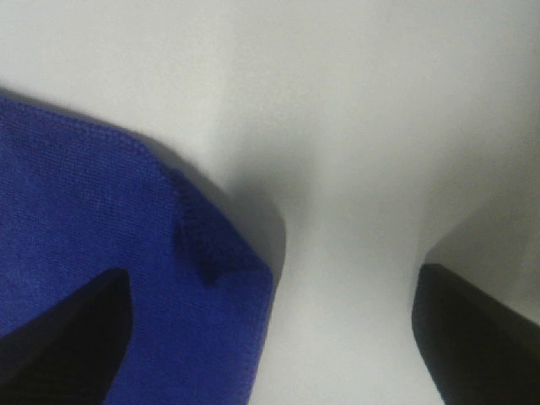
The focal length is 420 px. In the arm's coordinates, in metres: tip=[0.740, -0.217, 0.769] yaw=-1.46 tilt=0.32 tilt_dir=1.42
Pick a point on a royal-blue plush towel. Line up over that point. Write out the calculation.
Royal-blue plush towel: pixel (90, 206)
Spot straight below the gripper: (287, 268)
Offset right in the image ≈ -0.071 m
Offset up in the image ≈ 0.015 m
Image right, in the arm's axes = (cos(yaw), sin(yaw)) = (cos(-1.46), sin(-1.46)) = (0.111, -0.994)
Image up, in the arm's axes = (-sin(yaw), cos(yaw)) = (0.994, 0.111)
Move = offset right * image right + offset up * image up = -0.071 * (0.111, -0.994) + 0.015 * (0.994, 0.111) = (0.007, 0.072) m
Target = tip + move = (0.740, -0.217) + (0.007, 0.072) = (0.747, -0.145) m
Distance to move = sqrt(0.007^2 + 0.072^2) = 0.072 m
Lined up to begin with (within 0.02 m)? 0.072 >= 0.02, so no
